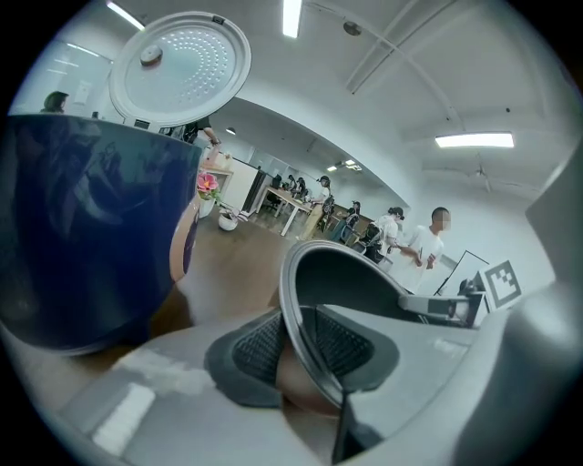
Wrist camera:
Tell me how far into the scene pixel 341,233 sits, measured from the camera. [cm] Seen from the camera, pixel 341,233 lies at a depth of 375.2 cm.
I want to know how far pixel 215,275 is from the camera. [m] The range from the camera to pixel 215,275 is 0.250 m.
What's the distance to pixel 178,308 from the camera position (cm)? The camera sees pixel 178,308 at a depth of 15.4 cm.
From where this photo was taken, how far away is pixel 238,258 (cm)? Measured from the camera, pixel 238,258 is 33.4 cm away.
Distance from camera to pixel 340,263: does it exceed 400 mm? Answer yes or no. No.
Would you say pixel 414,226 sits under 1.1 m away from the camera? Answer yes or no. No.
